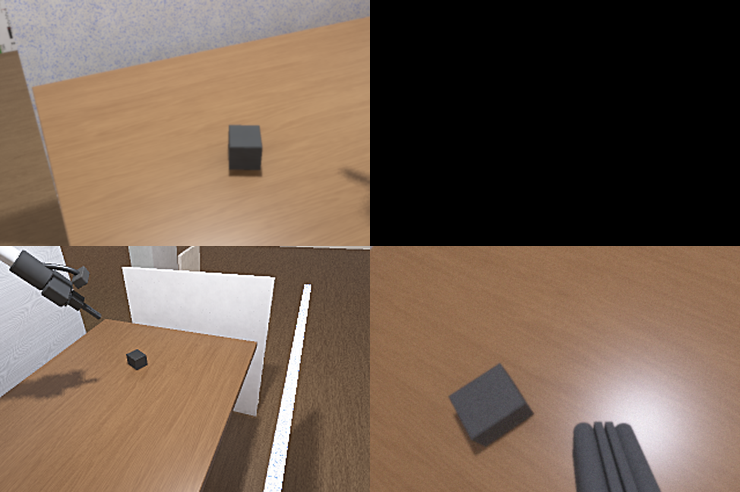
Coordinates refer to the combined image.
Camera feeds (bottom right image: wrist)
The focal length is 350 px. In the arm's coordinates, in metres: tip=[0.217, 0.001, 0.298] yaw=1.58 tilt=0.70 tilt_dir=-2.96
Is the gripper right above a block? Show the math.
Block: pixel (490, 405)
Going straight down, the gripper lands at: (602, 483)
Gap right in the picture ≈ -0.097 m
Gap up in the picture ≈ 0.063 m
Picture right, in the arm's axes = (cos(yaw), sin(yaw)) = (cos(1.58), sin(1.58)) = (-0.009, 1.000)
Picture up, in the arm's axes = (-sin(yaw), cos(yaw)) = (-1.000, -0.009)
Move = gap right × picture right + gap up × picture up = -0.097 × (-0.009, 1.000) + 0.063 × (-1.000, -0.009) = (-0.062, -0.098) m
New position = tip + move = (0.217, 0.001) + (-0.062, -0.098) = (0.155, -0.097) m
Distance to move = √((-0.062)² + (-0.098)²) = 0.116 m
Lined up (within 0.02 m)? 0.116 ≥ 0.02, so no
